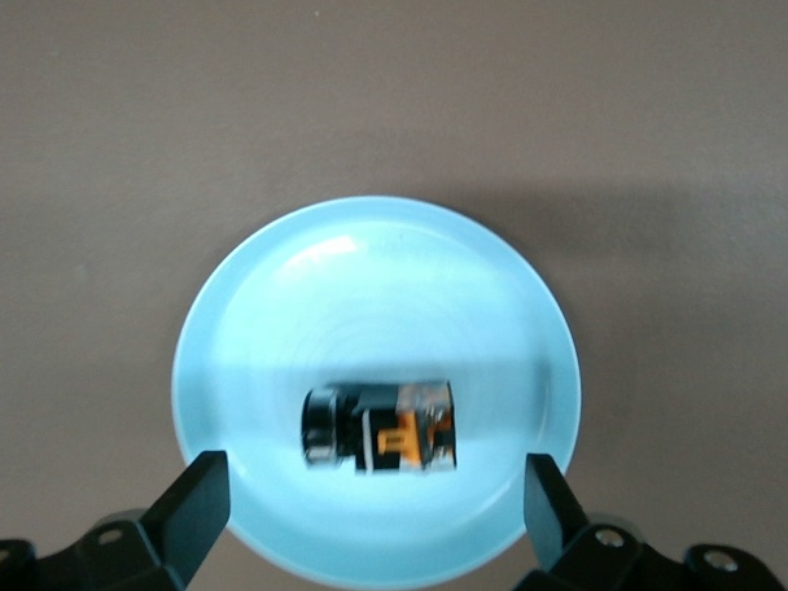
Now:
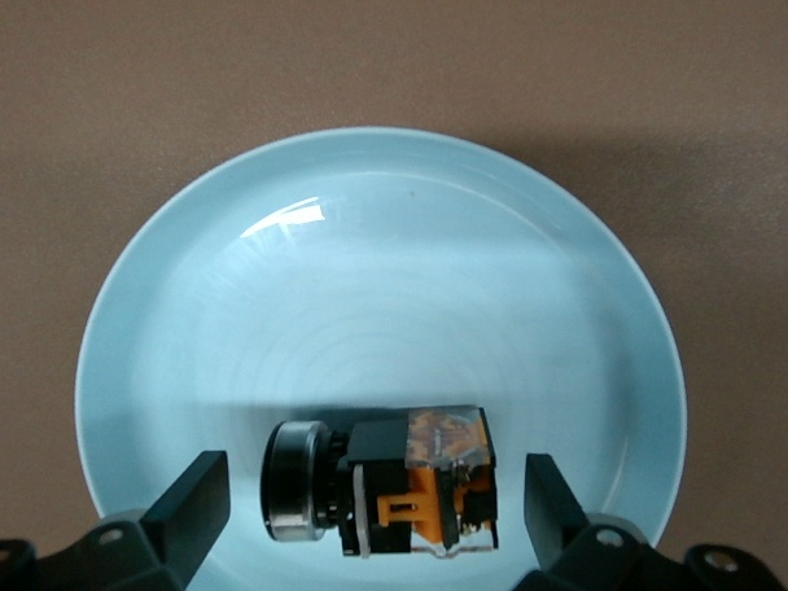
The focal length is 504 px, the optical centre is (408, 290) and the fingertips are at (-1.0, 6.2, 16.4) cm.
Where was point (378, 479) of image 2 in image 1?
[378, 422]
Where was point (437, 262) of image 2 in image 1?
[417, 281]
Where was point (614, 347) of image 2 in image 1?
[535, 338]
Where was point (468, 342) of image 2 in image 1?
[437, 334]
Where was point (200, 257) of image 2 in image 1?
[257, 278]
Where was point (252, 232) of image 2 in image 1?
[292, 262]
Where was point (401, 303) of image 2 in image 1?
[392, 308]
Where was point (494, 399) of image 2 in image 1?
[455, 372]
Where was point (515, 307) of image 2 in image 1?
[468, 311]
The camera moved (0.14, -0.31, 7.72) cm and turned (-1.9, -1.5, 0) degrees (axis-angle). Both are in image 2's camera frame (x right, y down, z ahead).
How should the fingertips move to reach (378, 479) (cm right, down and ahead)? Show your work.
In image 1: (378, 422)
Lens distortion: small
With the camera's turn undone = (378, 422) rotated by (1.9, 1.5, 0) degrees = (391, 404)
Disparity in y = 404 − 479 = -75 px
Pixels from centre = 404 − 290 = 114 px
Depth = (focal length × move down − pixels from centre × move ahead) / disparity = (504 × (-0.31) − 114 × 7.72) / (-75) = (-156.24 − 880.08) / (-75) = -1036.32 / (-75) = 13.8 cm
Right of the camera = (x − centre x) × depth / focal length = (378 − 408) × 13.8 / 504 = -0.8 cm
Down from the camera = (y − centre y) × depth / focal length = (479 − 290) × 13.8 / 504 = 5.2 cm
Offset = (right, down, depth) − fingertips = (-0.8, 5.2, 13.8) − (-1.0, 6.2, 16.4) = (0.2, -1.0, -2.6) cm
Would the fingertips close on that exact spot? maybe
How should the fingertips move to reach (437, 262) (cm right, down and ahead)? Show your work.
In image 1: (417, 281)
Lens distortion: small
With the camera's turn undone = (417, 281) rotated by (1.9, 1.5, 0) degrees = (430, 264)
Disparity in x = 430 − 437 = -7 px, too small to triangulate
Estimated depth ≈ 15.2 cm
Right of the camera = (x − centre x) × depth / focal length = (437 − 408) × 15.2 / 504 = 0.9 cm
Down from the camera = (y − centre y) × depth / focal length = (262 − 290) × 15.2 / 504 = -0.8 cm
Offset = (right, down, depth) − fingertips = (0.9, -0.8, 15.2) − (-1.0, 6.2, 16.4) = (1.9, -7.0, -1.2) cm
Would the fingertips close on that exact spot? no
